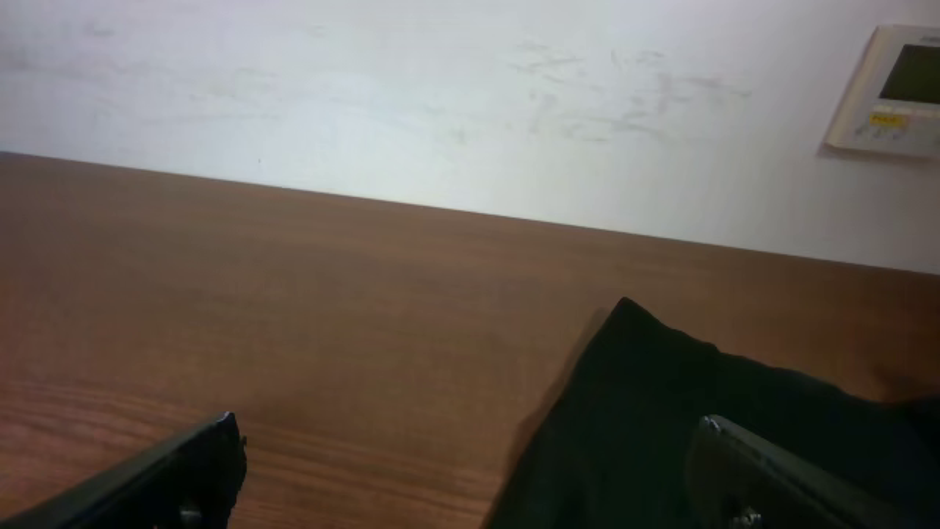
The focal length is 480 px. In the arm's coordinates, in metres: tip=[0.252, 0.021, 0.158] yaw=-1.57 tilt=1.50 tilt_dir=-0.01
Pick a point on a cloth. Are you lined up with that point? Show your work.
Cloth: at (598, 478)
Going straight down, the gripper lands: below the picture
Offset right in the picture ≈ 0.090 m
Offset up in the picture ≈ 0.114 m
Picture right, in the arm's axes = (cos(yaw), sin(yaw)) = (cos(-1.57), sin(-1.57)) = (0.001, -1.000)
Picture up, in the arm's axes = (-sin(yaw), cos(yaw)) = (1.000, 0.001)
Move = offset right × picture right + offset up × picture up = 0.090 × (0.001, -1.000) + 0.114 × (1.000, 0.001) = (0.114, -0.090) m
Target = tip + move = (0.252, 0.021) + (0.114, -0.090) = (0.366, -0.069) m
Distance to move = √(0.114² + (-0.090)²) = 0.145 m
Lined up (within 0.02 m)? 0.145 ≥ 0.02, so no
